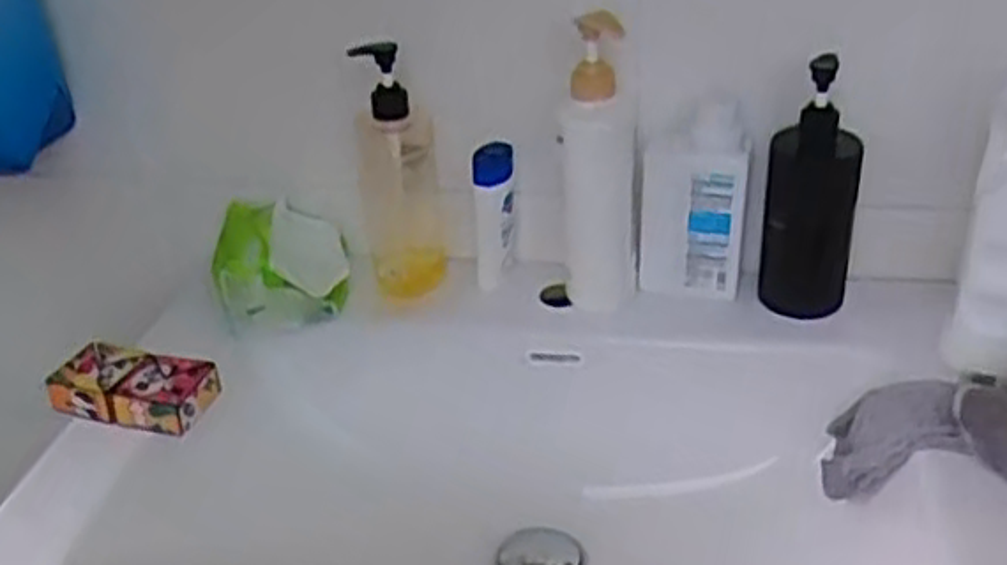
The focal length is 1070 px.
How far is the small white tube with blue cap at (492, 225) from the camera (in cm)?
91.1
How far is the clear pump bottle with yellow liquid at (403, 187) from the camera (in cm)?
89.9
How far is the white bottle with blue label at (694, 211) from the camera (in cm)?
87.2
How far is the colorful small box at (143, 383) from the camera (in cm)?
81.0
